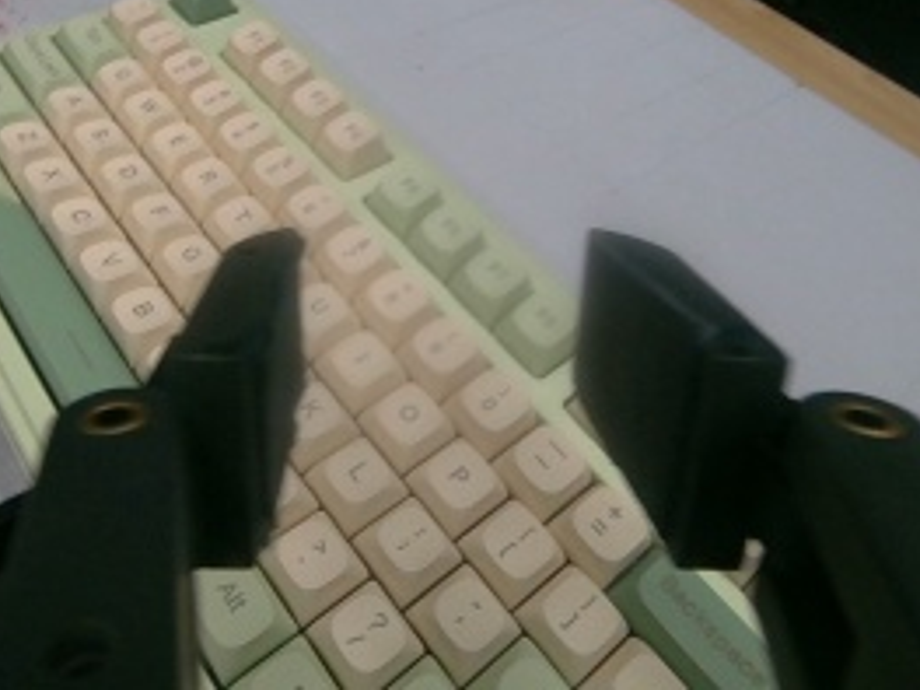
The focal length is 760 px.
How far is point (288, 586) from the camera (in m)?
0.16
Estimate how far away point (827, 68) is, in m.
0.42
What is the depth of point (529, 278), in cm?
21.2
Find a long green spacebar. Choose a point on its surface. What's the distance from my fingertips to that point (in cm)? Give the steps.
Where the fingertips would meet: at (439, 313), depth: about 11.2 cm
Long green spacebar: at (64, 337), depth: about 18.6 cm
Ahead = object depth - fingertip depth = 18.6 - 11.2 = 7.4 cm
Right of the fingertips: about -8.6 cm
Down from the fingertips: about 1.0 cm
Distance = sqrt(ahead^2 + right^2 + down^2) = sqrt(7.4^2 + (-8.6)^2 + 1.0^2) = 11.4 cm
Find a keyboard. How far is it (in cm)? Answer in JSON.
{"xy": [99, 145], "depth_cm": 22.9}
